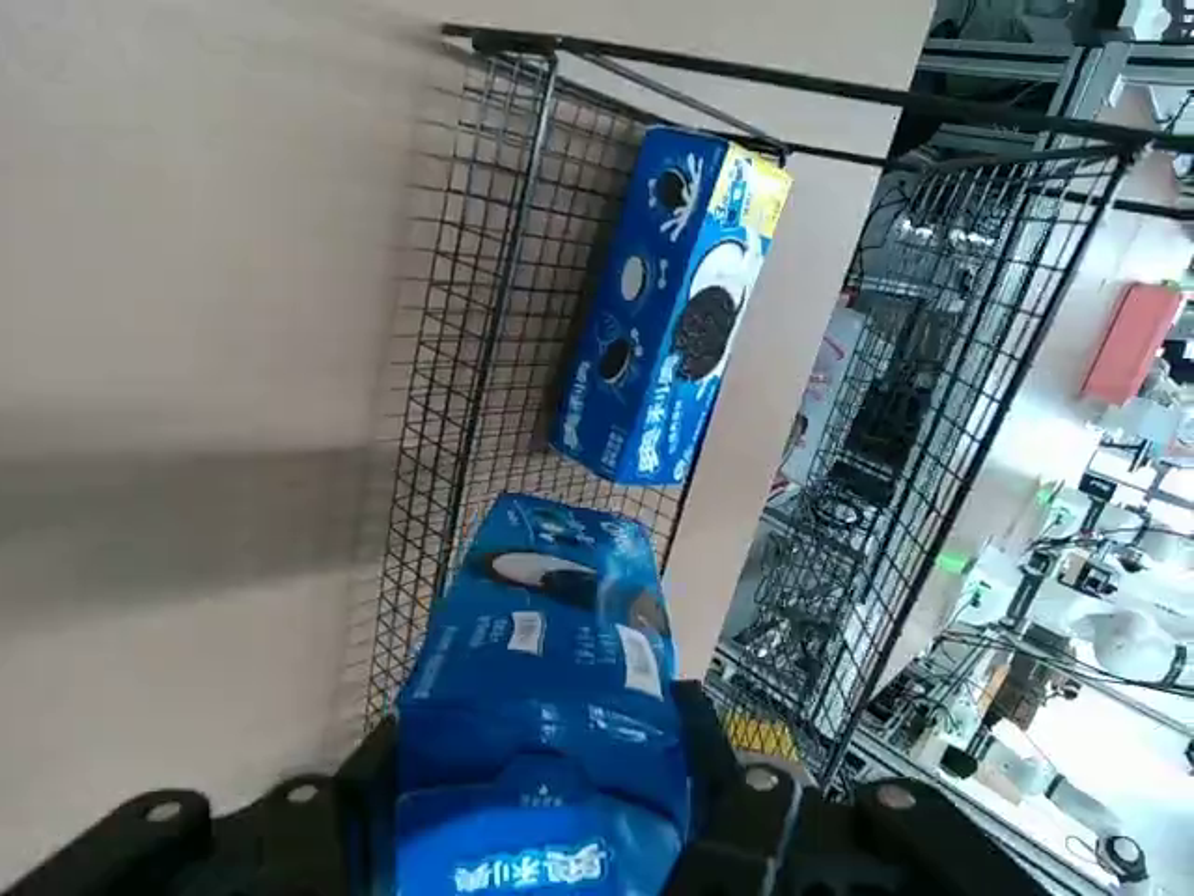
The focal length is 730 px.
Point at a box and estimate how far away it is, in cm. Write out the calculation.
Position in the image: (702, 206)
Endpoints: (609, 479), (724, 140)
Size in pixels = √((724 - 609)² + (479 - 140)²) = 358 px
Real size ≈ 16.9 cm
Distance from the camera = focal length · real size / size in pixels = 730 · 16.9 / 358 = 34.5 cm
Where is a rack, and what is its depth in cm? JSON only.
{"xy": [566, 172], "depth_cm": 34.1}
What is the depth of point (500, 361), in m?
0.358
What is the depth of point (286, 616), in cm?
32.8
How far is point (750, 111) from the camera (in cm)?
42.5
